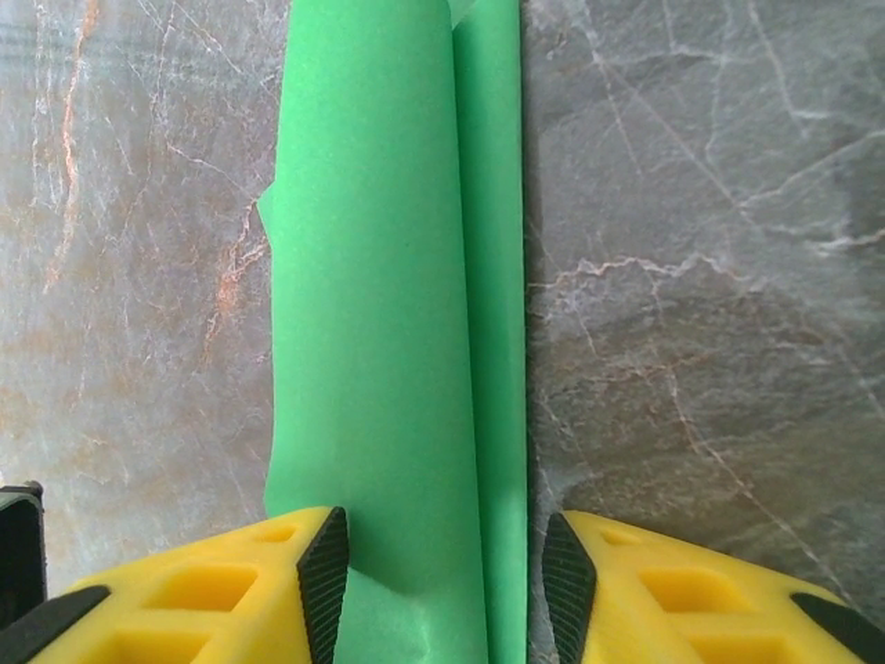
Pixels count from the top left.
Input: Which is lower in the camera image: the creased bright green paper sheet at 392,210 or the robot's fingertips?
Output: The robot's fingertips.
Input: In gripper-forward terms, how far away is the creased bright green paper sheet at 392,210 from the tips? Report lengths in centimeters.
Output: 0.7
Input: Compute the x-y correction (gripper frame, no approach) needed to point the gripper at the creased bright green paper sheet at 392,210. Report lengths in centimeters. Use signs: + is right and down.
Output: -0.8, -5.4
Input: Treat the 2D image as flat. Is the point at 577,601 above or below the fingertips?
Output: Below.
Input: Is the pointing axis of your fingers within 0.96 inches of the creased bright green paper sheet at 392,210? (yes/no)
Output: No.
